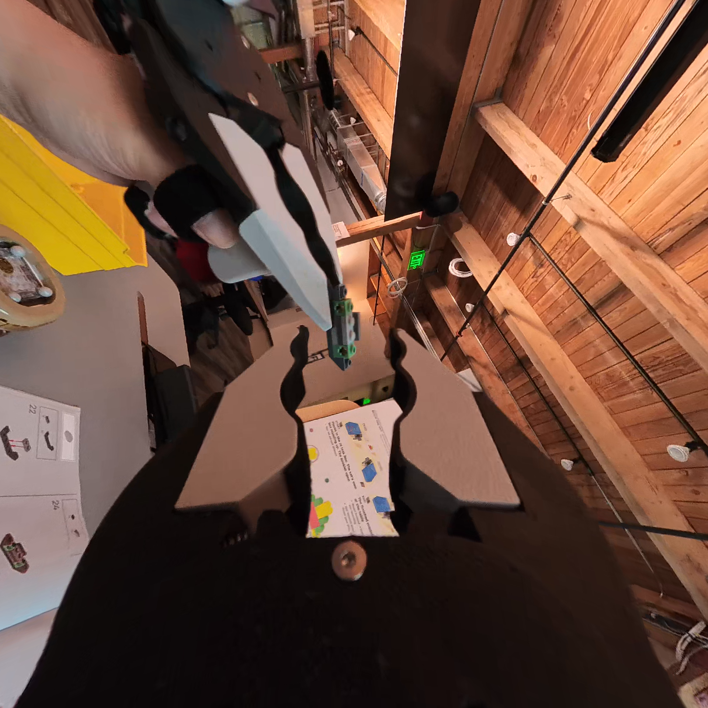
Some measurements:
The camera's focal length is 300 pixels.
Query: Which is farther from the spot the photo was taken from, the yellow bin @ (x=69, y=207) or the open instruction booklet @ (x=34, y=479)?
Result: the yellow bin
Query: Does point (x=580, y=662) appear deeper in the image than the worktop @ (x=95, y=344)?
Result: no
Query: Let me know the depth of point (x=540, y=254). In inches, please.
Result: approximately 116.8 inches
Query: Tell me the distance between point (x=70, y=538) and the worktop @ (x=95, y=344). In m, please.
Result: approximately 0.250 meters
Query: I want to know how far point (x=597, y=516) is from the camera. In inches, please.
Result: approximately 134.3 inches
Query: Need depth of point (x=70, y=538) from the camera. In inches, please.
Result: approximately 11.1 inches
